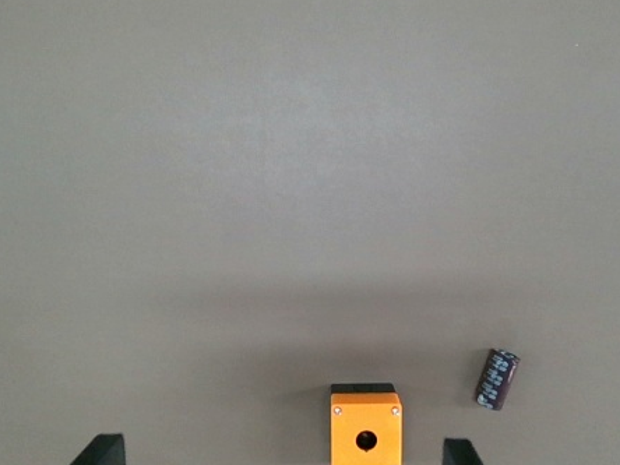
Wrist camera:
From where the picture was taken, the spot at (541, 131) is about 575mm away.
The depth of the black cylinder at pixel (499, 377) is 572mm.
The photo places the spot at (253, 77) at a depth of 580mm.
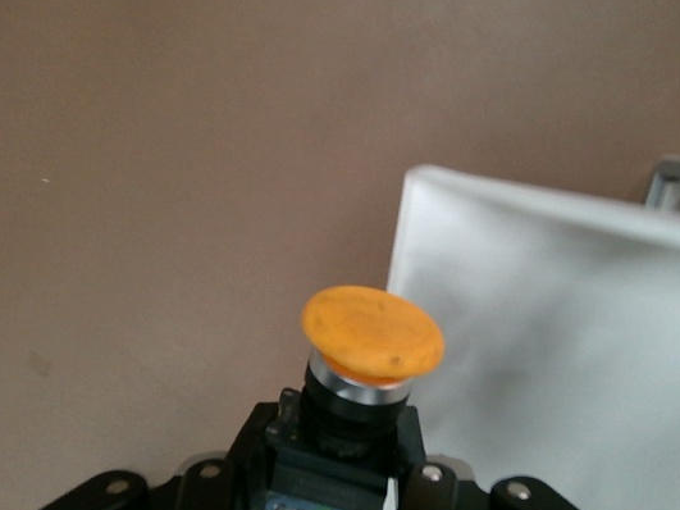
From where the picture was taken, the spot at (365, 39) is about 392mm away.
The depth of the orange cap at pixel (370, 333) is 127mm.
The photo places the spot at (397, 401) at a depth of 129mm.
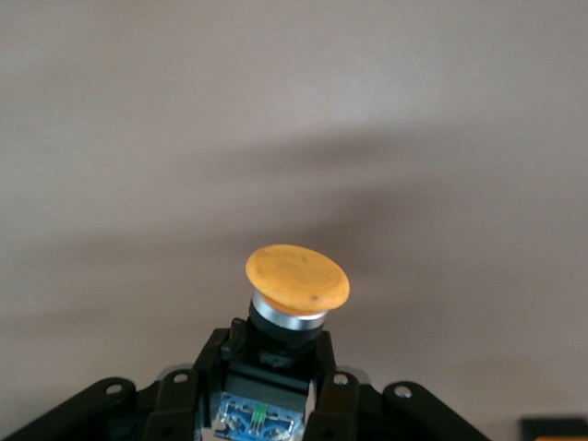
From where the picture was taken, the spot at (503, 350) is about 379mm away.
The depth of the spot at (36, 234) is 419mm.
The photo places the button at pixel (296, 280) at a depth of 124mm.
